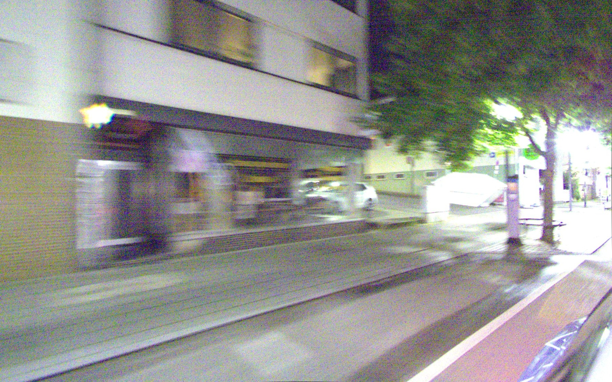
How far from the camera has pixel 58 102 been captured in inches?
213

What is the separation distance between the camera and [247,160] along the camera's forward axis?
775cm

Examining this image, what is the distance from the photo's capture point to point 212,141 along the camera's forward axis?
7256mm

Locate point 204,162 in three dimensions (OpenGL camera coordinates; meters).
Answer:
(-2.20, 0.55, -7.15)

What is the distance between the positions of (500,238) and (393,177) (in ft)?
65.7

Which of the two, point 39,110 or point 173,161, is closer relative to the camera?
point 39,110

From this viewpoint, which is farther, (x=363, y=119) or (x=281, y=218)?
(x=281, y=218)

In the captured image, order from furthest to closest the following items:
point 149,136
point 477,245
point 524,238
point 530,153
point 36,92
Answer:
1. point 530,153
2. point 524,238
3. point 477,245
4. point 149,136
5. point 36,92

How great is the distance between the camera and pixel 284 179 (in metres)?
13.7

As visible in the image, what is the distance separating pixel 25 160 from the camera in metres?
5.11

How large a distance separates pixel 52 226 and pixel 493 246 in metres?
9.64

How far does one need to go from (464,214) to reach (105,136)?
1488 cm

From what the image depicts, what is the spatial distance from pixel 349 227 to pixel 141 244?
5953 mm

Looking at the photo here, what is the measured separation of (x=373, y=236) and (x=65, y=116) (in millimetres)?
7820

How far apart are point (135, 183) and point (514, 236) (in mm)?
10229

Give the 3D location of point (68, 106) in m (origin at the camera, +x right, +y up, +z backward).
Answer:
(-4.05, 1.35, -5.49)

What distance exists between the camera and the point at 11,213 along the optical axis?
498cm

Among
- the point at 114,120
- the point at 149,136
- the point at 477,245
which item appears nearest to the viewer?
the point at 114,120

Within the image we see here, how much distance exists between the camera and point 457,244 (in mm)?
8321

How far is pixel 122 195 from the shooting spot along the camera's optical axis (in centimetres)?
807

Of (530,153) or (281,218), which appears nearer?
(281,218)

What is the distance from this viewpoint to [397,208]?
655 inches

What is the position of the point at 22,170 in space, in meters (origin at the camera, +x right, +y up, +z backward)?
(-4.49, 0.26, -5.08)
